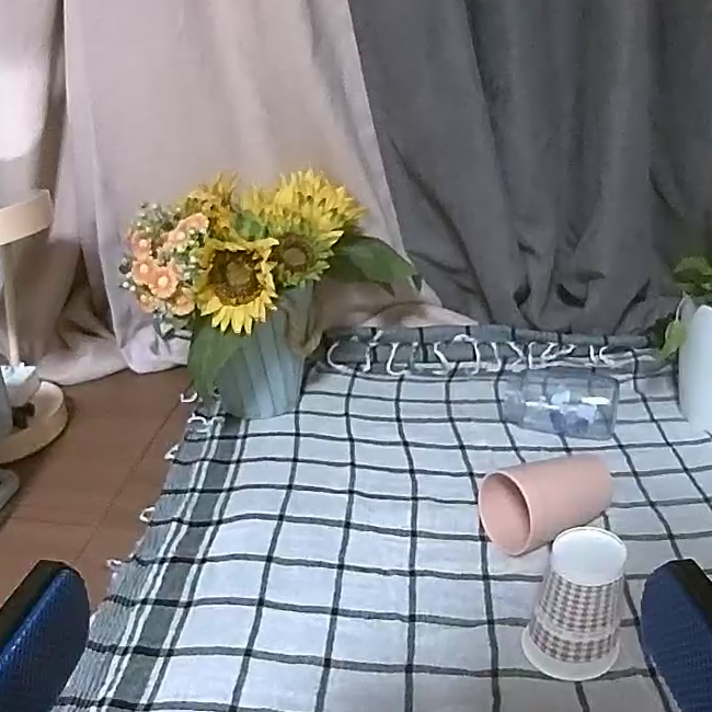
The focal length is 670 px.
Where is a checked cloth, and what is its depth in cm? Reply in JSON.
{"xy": [330, 618], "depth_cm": 48.2}
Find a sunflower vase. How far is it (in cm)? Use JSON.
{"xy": [259, 300], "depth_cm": 62.4}
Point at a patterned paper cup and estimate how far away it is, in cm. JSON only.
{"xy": [576, 604], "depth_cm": 39.6}
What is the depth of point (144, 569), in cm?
53.0
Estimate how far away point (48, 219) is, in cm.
66.9
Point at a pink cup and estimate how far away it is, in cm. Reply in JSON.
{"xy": [543, 500], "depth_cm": 51.8}
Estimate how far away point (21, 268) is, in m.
0.837
